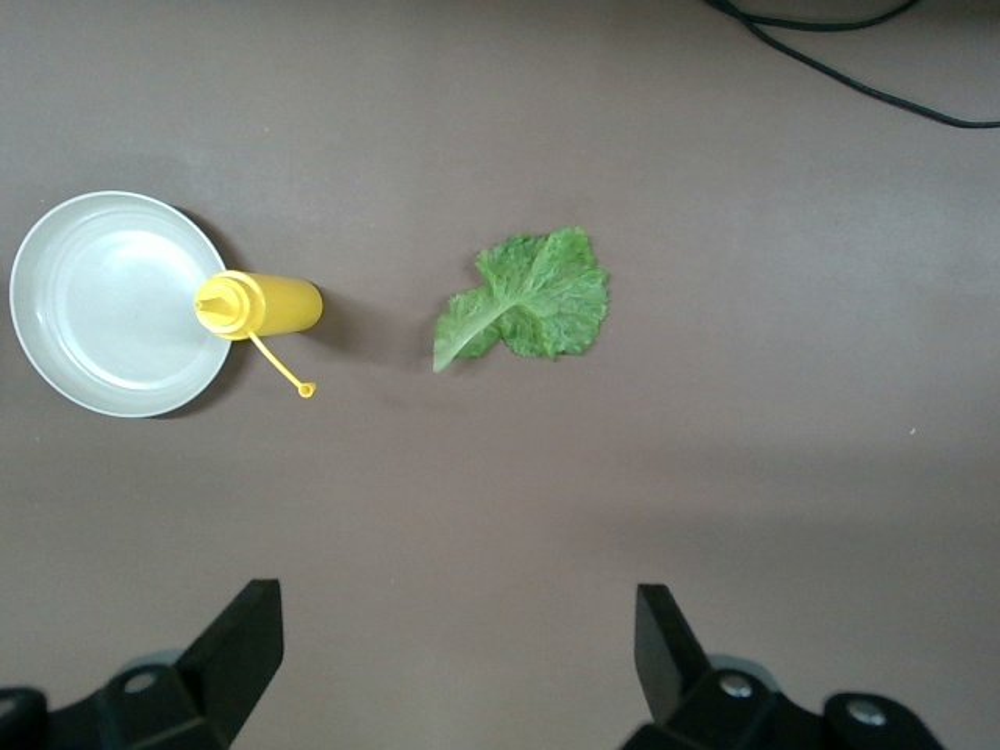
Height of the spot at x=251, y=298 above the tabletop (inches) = 5.7
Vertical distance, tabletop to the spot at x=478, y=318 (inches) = 1.0
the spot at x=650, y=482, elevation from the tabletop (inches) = 0.0
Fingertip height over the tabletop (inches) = 15.7
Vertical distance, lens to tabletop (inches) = 21.8
